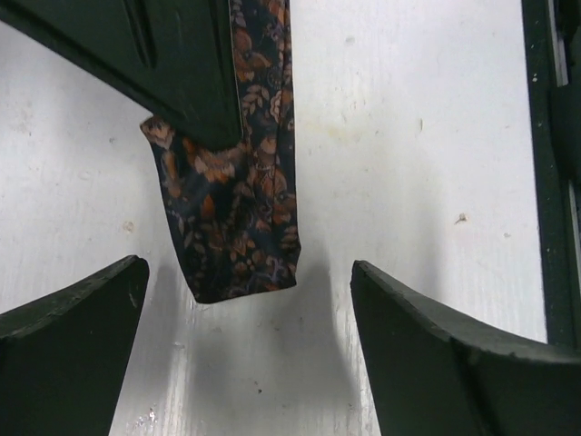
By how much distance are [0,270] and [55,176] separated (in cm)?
4.8

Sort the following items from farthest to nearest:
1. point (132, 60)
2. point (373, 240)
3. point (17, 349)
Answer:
point (373, 240), point (132, 60), point (17, 349)

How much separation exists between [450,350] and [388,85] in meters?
0.160

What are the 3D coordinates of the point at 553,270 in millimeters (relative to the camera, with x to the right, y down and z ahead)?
(123, 25, 192)

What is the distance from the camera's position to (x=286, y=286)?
16.7cm

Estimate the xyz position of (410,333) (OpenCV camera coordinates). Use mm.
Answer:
(27, 27, 92)

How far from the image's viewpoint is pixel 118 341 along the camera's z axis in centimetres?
11.9

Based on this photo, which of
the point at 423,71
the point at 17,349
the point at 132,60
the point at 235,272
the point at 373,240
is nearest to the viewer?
the point at 17,349

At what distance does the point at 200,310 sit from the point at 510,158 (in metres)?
0.167

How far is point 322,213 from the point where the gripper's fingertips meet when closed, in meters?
0.053

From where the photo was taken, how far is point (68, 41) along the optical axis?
0.093m

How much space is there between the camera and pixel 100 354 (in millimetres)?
105

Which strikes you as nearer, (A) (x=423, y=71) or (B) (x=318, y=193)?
(B) (x=318, y=193)

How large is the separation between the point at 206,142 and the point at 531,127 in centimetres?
17.1

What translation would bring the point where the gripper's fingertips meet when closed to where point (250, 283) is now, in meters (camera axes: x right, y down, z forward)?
(0.000, 0.008, 0.012)

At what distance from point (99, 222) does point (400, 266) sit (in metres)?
0.140

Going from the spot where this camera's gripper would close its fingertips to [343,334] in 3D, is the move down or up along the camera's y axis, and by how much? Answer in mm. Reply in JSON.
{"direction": "down", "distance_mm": 33}

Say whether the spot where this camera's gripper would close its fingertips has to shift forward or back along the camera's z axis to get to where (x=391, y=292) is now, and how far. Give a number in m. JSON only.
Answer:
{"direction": "back", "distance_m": 0.041}

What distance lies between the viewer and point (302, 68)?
201 mm

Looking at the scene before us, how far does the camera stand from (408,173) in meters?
0.194

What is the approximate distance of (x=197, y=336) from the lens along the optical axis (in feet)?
0.549

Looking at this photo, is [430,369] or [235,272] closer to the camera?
[430,369]

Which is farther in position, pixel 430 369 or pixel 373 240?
pixel 373 240

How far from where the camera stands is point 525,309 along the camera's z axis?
0.609 feet

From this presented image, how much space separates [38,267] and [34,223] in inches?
0.80

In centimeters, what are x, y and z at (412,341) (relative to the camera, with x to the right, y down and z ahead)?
(2.8, 2.8, 9.1)

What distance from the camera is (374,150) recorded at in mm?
195
